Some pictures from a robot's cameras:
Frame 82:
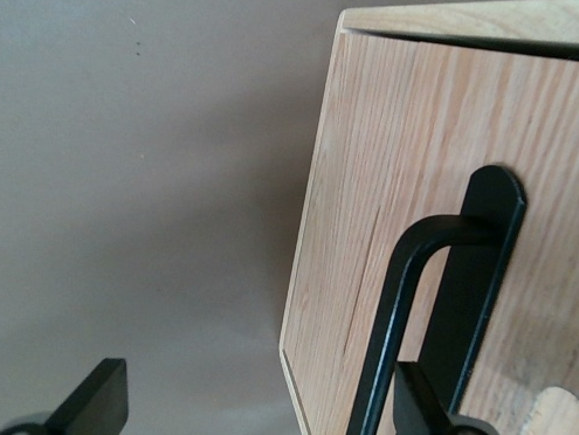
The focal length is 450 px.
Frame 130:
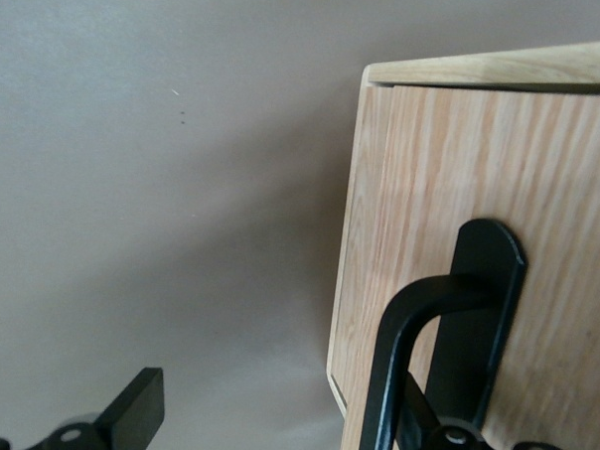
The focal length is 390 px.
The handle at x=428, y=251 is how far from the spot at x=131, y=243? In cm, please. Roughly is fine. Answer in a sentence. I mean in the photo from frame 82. It's about 30 cm.
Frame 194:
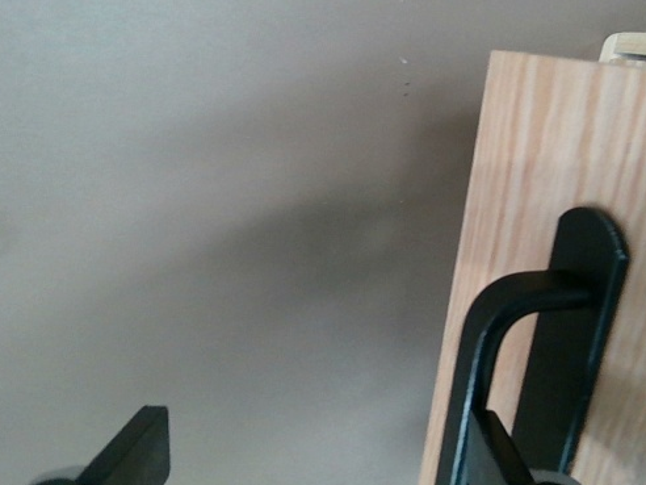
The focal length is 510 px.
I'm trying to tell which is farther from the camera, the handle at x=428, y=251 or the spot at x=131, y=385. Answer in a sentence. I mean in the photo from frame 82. The spot at x=131, y=385 is further.
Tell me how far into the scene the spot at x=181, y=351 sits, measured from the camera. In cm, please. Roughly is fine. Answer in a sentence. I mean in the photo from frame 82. I'd estimate 46 cm.
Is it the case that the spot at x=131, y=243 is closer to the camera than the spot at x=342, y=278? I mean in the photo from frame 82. no
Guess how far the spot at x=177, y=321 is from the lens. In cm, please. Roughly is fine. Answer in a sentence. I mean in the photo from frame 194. The depth is 39 cm.
